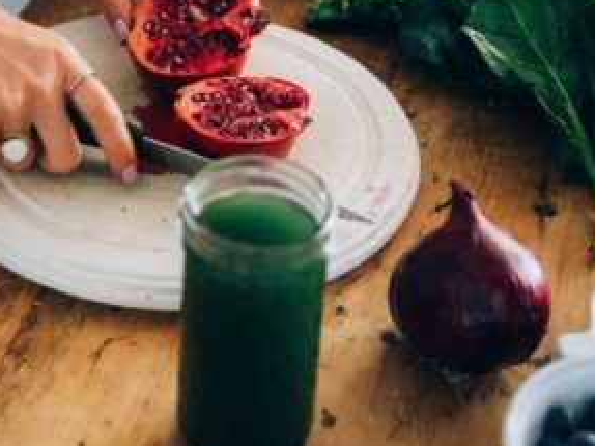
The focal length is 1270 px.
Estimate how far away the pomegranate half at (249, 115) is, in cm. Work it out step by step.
Opposite edges: (173, 119), (310, 117)
Physical size: about 10.4 cm
Size in the image = sqrt((310 - 173)^2 + (119 - 117)^2) = 137 px
Depth = focal length * physical size / size in the image = 1270 * 10.4 / 137 = 96.4 cm
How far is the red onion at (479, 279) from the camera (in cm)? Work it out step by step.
Opposite edges: (415, 243), (531, 357)
Physical size: about 9.8 cm
Size in the image = sqrt((531 - 415)^2 + (357 - 243)^2) = 163 px
Depth = focal length * physical size / size in the image = 1270 * 9.8 / 163 = 76.4 cm
